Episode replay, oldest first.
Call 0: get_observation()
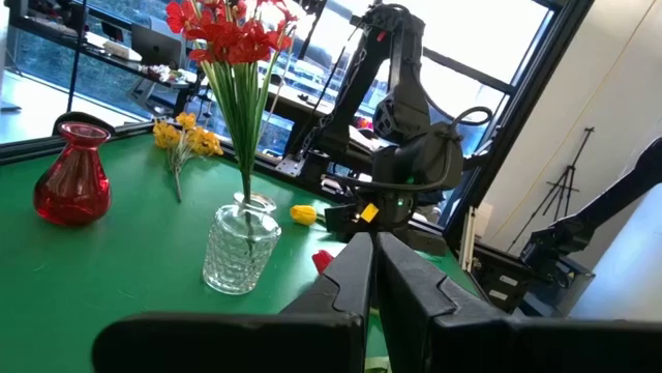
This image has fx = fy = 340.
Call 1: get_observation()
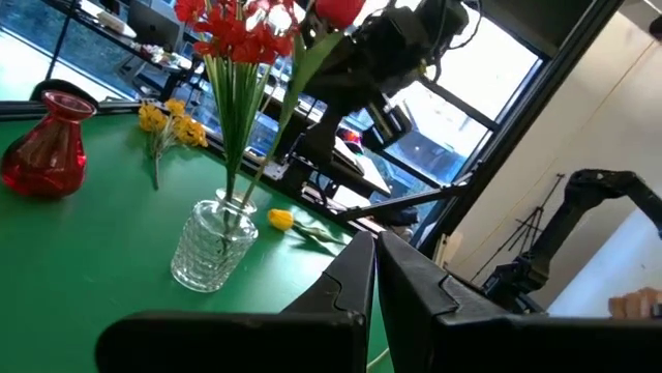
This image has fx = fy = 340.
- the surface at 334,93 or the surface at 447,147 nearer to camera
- The surface at 334,93.
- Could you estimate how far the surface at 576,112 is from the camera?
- Approximately 3.073 meters.
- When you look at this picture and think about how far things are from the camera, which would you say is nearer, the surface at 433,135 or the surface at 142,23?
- The surface at 142,23.
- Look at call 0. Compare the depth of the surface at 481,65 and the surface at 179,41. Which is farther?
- The surface at 481,65.
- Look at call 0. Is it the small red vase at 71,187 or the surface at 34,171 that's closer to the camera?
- The small red vase at 71,187.
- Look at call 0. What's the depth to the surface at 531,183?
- Approximately 3.228 meters.
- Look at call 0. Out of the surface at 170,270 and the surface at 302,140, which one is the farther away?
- The surface at 302,140.
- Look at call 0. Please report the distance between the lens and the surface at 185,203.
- Approximately 0.505 meters.
